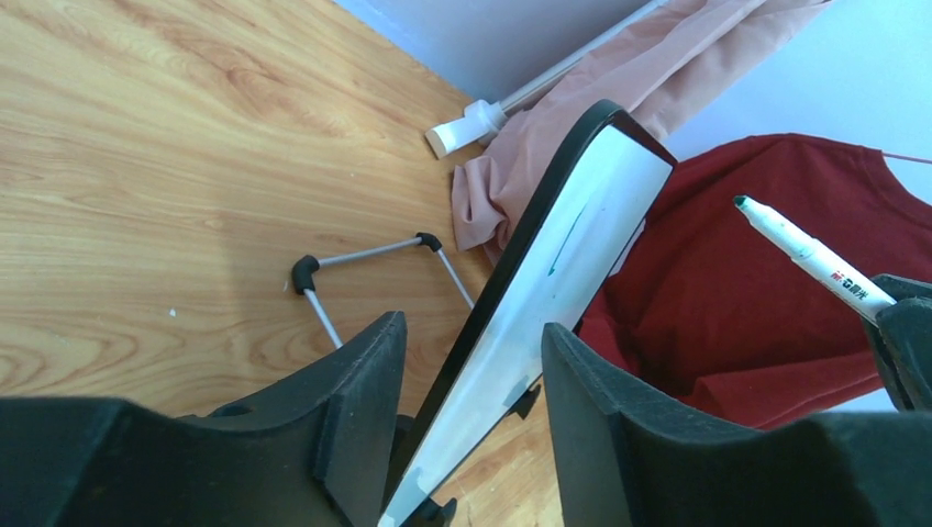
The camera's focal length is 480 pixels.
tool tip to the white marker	11.6 cm.
